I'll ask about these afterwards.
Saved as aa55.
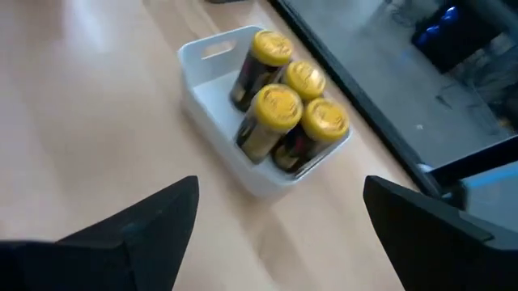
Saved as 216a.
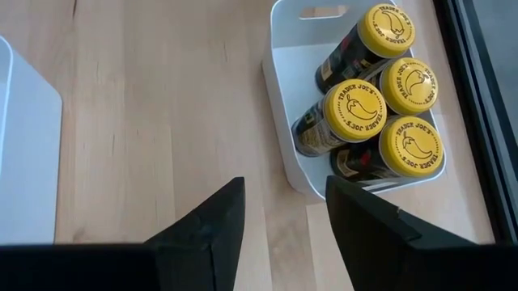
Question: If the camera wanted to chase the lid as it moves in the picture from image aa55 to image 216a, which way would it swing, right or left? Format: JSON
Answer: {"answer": "right"}

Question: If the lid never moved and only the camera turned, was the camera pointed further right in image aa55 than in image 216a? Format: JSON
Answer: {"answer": "yes"}

